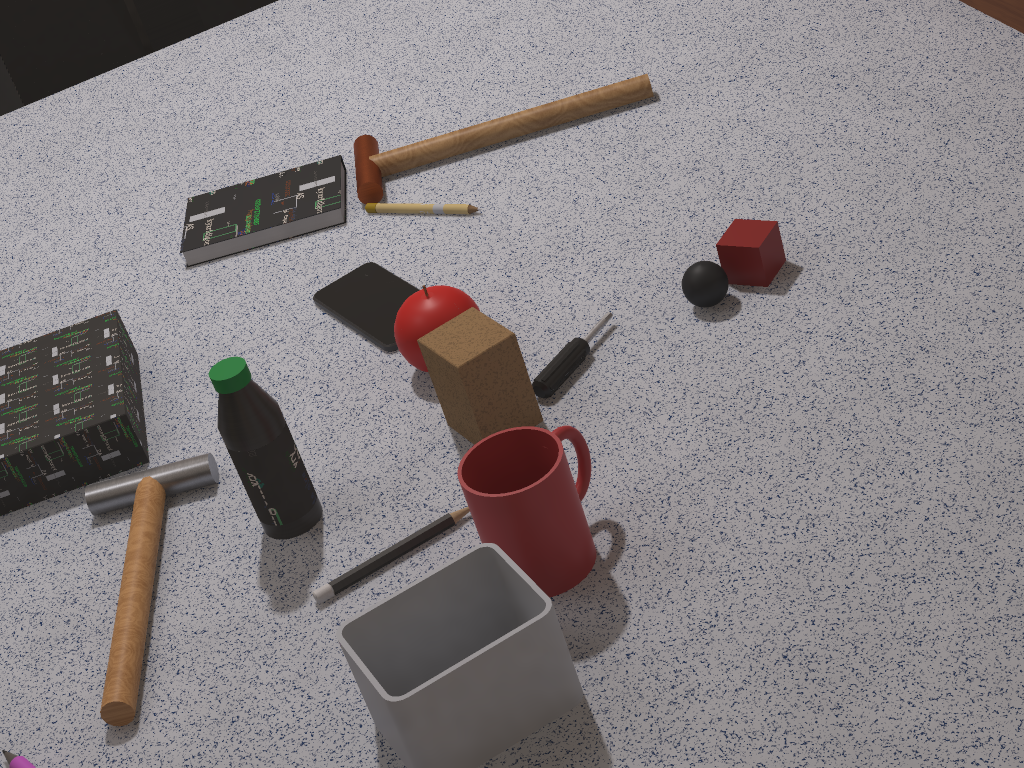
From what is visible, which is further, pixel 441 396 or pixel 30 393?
pixel 30 393

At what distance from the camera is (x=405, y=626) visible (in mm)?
1281

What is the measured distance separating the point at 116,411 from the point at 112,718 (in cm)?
34.1

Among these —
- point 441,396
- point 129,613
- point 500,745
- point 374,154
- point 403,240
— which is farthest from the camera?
point 374,154

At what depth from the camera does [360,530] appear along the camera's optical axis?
147.7 centimetres

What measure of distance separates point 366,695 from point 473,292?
0.555 metres

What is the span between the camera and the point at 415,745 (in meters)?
1.205

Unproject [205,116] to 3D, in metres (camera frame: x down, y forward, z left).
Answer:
(-0.316, 2.207, 0.362)

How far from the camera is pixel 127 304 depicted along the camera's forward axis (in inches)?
74.17

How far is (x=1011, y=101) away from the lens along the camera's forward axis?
1.738m

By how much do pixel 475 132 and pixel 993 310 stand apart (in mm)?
646

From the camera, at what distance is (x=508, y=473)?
1379 mm

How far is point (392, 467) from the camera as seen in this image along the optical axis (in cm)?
153.4

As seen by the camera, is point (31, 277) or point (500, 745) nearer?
point (500, 745)

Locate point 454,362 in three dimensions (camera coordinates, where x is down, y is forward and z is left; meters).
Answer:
(-0.017, 1.469, 0.045)

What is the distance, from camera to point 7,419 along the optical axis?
65.10 inches

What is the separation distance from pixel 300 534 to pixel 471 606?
240mm

